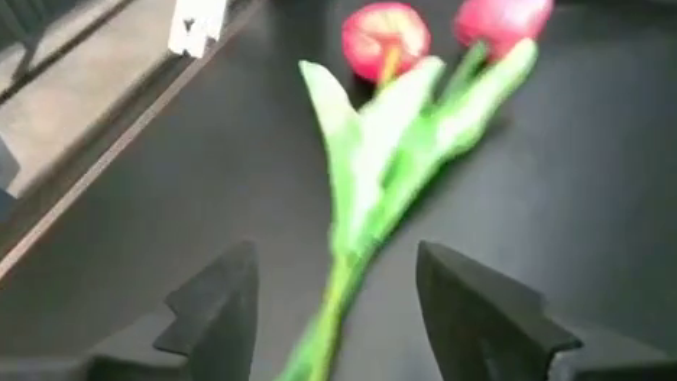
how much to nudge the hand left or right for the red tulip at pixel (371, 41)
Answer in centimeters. 1.6 centimeters right, more or less.
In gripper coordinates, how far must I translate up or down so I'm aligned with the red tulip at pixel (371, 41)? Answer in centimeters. It's 4.1 centimeters up.
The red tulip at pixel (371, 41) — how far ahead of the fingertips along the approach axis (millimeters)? 99 millimeters forward.
